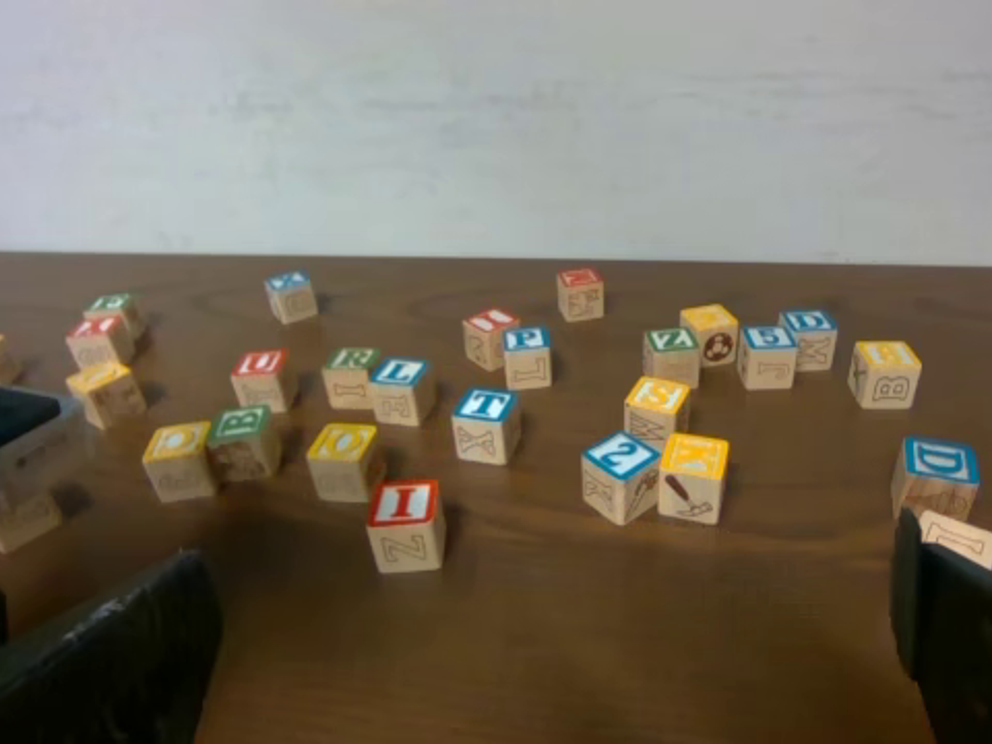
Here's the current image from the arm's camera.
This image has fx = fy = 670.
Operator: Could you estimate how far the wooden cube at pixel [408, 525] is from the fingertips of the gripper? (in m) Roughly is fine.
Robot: My estimate: 0.22 metres.
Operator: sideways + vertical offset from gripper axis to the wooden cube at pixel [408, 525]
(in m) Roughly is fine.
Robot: It's 0.07 metres left and 0.12 metres down.
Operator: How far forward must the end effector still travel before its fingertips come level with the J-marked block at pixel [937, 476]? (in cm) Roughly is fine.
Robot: 20 centimetres more.
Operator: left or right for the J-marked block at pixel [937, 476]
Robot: Right, that's it.
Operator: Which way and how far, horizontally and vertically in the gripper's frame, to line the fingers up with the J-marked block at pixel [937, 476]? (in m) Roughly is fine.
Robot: You'd move 0.18 metres right and 0.11 metres down.
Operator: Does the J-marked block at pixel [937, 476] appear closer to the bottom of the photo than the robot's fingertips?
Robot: No.
